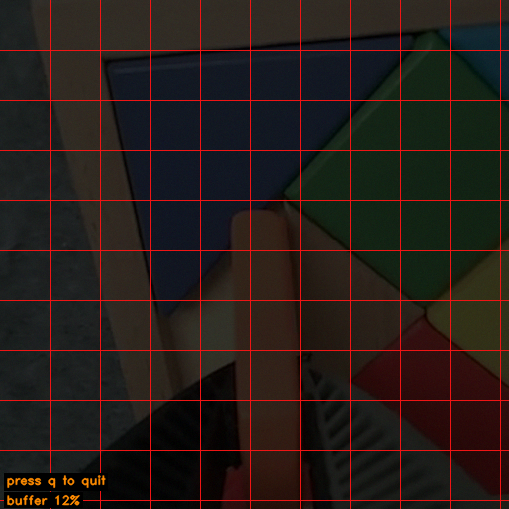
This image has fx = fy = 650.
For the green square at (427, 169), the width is 3.5 centimetres.
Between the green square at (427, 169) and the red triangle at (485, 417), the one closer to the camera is the green square.
